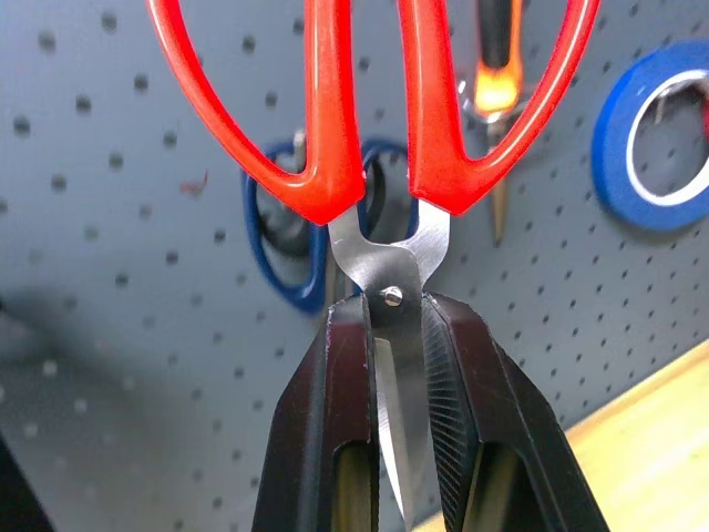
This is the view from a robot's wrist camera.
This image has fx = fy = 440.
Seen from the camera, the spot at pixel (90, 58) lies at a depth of 7.1 inches.
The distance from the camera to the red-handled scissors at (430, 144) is 3.6 inches.
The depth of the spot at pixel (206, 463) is 10.5 inches.
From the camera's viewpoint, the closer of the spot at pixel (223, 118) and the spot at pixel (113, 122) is the spot at pixel (223, 118).
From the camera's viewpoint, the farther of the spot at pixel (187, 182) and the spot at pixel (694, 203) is the spot at pixel (694, 203).
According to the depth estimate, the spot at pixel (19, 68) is 6.9 inches from the camera.
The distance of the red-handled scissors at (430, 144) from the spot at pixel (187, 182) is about 6.0 inches.
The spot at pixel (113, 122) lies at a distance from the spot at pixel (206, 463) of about 7.9 inches.
